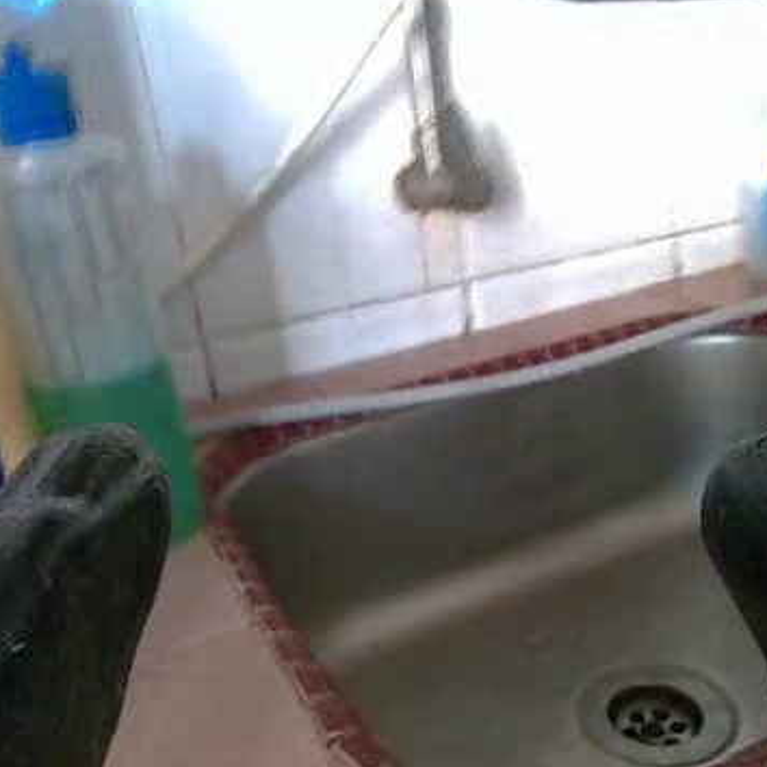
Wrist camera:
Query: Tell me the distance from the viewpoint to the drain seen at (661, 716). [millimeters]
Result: Approx. 486mm
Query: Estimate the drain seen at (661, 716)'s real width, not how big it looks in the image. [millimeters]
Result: Approx. 83mm
